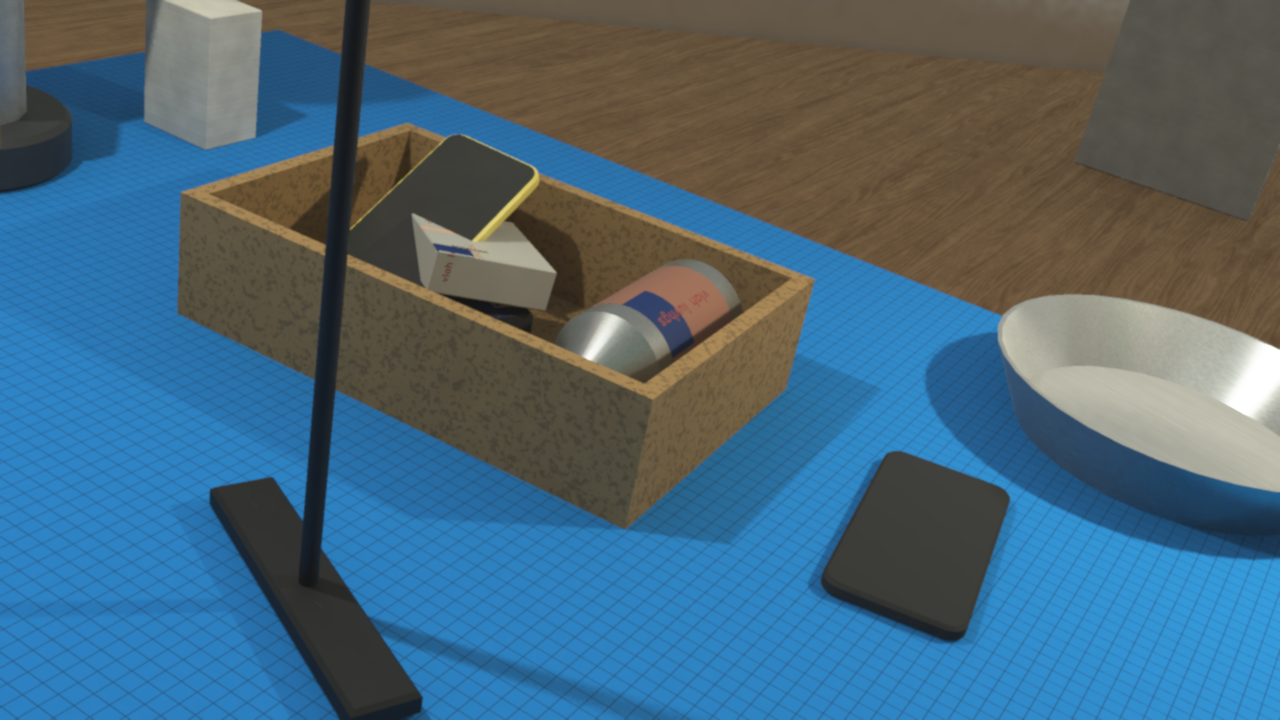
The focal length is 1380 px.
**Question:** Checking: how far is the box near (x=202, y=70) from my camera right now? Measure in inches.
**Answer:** 38.6 inches.

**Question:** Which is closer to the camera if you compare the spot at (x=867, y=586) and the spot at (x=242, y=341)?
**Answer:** The spot at (x=867, y=586).

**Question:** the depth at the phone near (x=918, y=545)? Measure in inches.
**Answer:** 27.5 inches.

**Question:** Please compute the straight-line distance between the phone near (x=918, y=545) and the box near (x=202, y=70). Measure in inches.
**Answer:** 24.1 inches.

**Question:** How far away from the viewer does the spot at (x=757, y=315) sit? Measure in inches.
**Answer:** 29.4 inches.

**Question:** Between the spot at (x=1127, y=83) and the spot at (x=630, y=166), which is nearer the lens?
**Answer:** The spot at (x=630, y=166).

